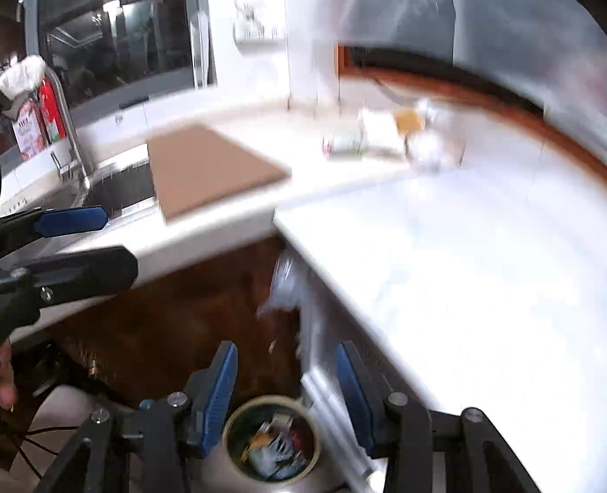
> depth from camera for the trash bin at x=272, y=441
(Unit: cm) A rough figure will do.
~60 cm
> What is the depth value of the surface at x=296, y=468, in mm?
~553 mm
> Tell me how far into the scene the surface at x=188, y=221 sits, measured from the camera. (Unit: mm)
~274 mm
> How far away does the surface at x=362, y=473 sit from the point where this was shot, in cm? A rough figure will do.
~33 cm
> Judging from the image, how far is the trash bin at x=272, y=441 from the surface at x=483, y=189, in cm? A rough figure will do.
~78 cm
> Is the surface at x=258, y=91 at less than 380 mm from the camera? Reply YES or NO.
NO
